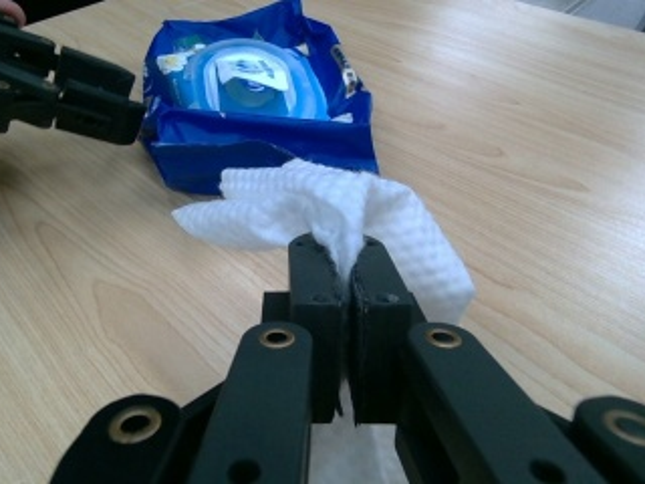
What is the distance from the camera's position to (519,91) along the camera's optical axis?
1.084ft

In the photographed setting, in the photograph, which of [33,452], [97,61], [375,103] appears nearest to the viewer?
[33,452]

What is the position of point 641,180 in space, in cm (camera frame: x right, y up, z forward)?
(18.6, 3.6, 26.5)

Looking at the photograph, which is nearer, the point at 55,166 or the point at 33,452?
the point at 33,452

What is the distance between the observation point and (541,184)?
0.852 feet

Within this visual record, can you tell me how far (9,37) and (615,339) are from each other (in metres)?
0.321

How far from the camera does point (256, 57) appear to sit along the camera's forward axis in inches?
11.28

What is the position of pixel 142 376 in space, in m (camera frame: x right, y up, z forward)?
(-0.073, -0.054, 0.173)

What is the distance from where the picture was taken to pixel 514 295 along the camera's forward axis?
0.206m

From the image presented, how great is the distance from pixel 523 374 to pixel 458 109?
0.645ft

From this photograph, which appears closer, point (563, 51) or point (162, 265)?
point (162, 265)

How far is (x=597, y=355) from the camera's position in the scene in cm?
18.7

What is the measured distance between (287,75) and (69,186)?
15.0 cm

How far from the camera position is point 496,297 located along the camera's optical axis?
20.5cm

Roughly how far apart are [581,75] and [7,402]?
1.376ft

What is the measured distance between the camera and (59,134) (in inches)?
11.10

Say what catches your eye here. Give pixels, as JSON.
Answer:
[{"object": "white wipe", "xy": [329, 212]}]

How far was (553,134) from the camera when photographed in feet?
0.965
